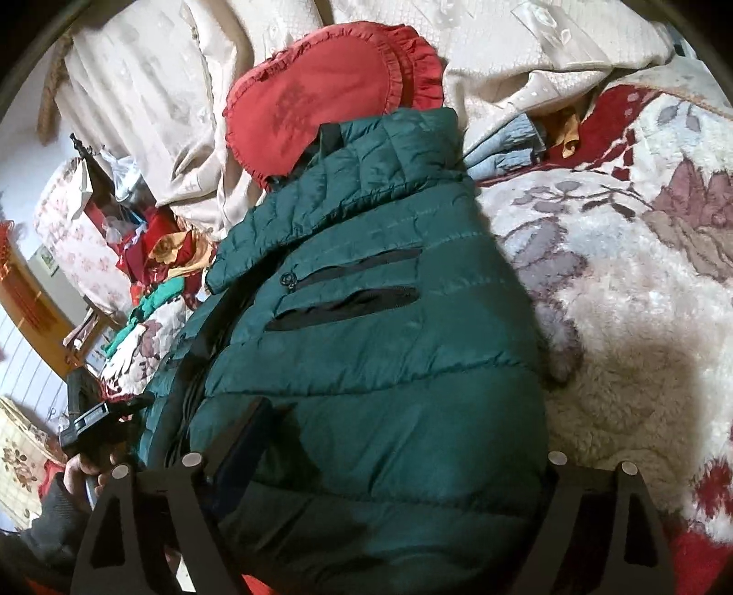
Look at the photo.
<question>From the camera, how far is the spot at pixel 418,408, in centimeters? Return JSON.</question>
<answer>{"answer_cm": 8.7}</answer>
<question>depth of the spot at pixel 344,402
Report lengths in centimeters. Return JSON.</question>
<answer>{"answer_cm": 10.7}</answer>
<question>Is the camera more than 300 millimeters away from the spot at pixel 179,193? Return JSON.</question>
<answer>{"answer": true}</answer>
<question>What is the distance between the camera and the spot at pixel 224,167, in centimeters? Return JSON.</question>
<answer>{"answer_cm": 53.7}</answer>
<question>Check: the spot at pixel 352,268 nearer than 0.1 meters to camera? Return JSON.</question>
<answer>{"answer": false}</answer>
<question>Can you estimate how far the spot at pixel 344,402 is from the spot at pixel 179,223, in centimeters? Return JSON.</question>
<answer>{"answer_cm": 106.5}</answer>
